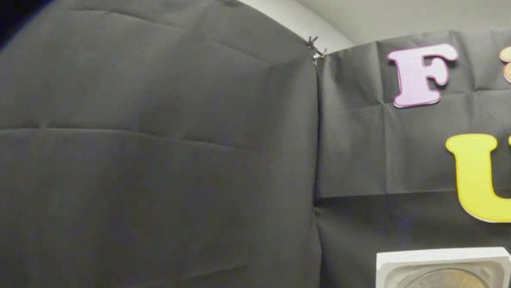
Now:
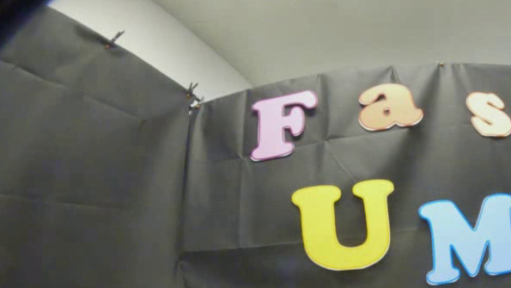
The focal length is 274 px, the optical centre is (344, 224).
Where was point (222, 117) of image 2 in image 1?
[354, 66]
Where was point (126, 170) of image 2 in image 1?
[259, 111]
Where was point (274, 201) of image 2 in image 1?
[423, 148]
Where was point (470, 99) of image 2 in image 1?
out of view
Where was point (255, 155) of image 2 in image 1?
[399, 101]
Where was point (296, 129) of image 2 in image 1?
[441, 79]
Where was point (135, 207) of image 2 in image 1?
[269, 149]
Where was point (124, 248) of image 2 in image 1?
[258, 192]
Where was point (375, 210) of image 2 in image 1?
out of view
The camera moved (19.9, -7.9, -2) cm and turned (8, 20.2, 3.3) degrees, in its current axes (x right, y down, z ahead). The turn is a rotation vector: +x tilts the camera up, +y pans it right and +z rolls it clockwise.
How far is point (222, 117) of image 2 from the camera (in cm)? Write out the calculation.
Match in image 1: (354, 66)
Lens distortion: too large to triangulate
Depth ≈ 112.2 cm
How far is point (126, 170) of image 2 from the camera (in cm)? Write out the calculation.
Match in image 1: (259, 111)
Lens distortion: too large to triangulate
Depth ≈ 75.4 cm
